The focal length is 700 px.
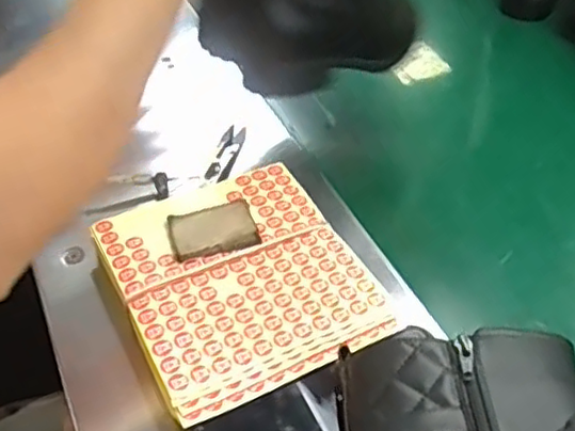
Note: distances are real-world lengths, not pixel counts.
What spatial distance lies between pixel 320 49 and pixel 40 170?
0.750 ft

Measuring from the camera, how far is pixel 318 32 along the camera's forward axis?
0.528m

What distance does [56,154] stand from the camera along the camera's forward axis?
1.344 feet

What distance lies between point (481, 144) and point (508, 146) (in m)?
0.032

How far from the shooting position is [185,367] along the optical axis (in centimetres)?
43.4

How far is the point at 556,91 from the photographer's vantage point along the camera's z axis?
2.586ft

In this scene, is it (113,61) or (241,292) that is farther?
(241,292)

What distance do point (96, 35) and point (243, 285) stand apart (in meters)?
0.186

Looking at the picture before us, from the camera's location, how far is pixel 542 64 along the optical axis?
787 mm

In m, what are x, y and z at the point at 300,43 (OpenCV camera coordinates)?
(0.010, -0.129, 0.529)

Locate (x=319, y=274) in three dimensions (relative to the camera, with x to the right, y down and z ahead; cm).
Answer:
(2.2, 4.1, 48.9)

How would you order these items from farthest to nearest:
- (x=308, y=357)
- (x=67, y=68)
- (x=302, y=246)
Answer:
1. (x=302, y=246)
2. (x=308, y=357)
3. (x=67, y=68)

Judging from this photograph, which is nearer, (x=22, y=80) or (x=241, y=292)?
(x=22, y=80)

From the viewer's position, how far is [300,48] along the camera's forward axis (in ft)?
1.738

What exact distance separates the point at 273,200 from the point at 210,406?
0.178 metres

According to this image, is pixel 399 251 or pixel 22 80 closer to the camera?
pixel 22 80

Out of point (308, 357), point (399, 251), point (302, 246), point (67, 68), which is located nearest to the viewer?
point (67, 68)

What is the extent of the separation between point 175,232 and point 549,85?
0.496m

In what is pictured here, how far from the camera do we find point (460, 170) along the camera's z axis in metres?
0.887

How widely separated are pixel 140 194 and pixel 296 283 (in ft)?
0.580

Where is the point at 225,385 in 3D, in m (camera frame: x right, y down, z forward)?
(-0.037, 0.103, 0.428)

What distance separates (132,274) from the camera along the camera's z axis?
19.25 inches

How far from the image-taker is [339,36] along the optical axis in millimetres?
529
